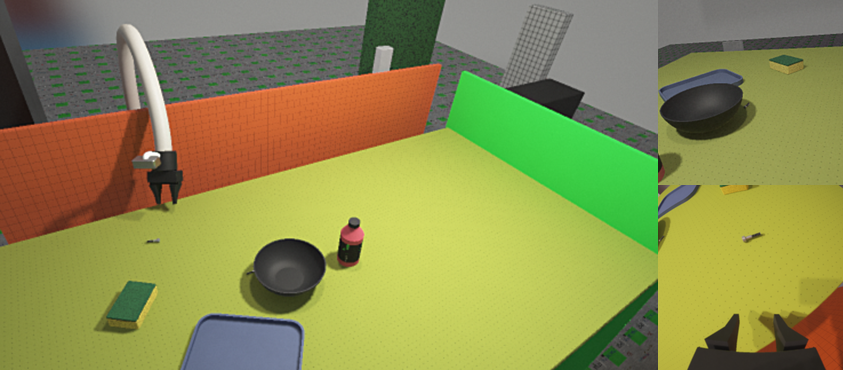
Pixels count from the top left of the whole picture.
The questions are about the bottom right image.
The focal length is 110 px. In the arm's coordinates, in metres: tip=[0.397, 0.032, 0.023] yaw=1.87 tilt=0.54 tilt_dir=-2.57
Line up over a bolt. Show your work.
Bolt: at (749, 236)
Spot straight below the gripper: (759, 315)
Offset right in the picture ≈ -0.015 m
Offset up in the picture ≈ 0.124 m
Picture right, in the arm's axes = (cos(yaw), sin(yaw)) = (cos(1.87), sin(1.87)) = (-0.295, 0.956)
Picture up, in the arm's axes = (-sin(yaw), cos(yaw)) = (-0.956, -0.295)
Move = offset right × picture right + offset up × picture up = -0.015 × (-0.295, 0.956) + 0.124 × (-0.956, -0.295) = (-0.114, -0.051) m
Target = tip + move = (0.397, 0.032) + (-0.114, -0.051) = (0.283, -0.019) m
Distance to move = √((-0.114)² + (-0.051)²) = 0.125 m
Already lined up (within 0.02 m)? 0.125 ≥ 0.02, so no
